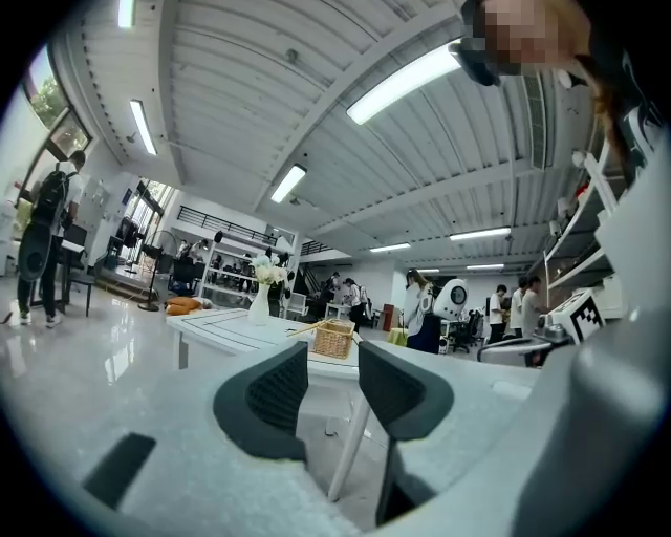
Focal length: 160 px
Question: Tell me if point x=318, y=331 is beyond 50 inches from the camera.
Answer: No

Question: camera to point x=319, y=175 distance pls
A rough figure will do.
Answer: About 256 centimeters

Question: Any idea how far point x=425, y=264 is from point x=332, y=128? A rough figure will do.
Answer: About 539 centimeters

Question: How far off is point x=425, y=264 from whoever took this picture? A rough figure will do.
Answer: About 546 centimeters

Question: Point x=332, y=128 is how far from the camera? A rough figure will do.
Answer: About 163 centimeters

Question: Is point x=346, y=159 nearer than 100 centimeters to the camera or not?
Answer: No

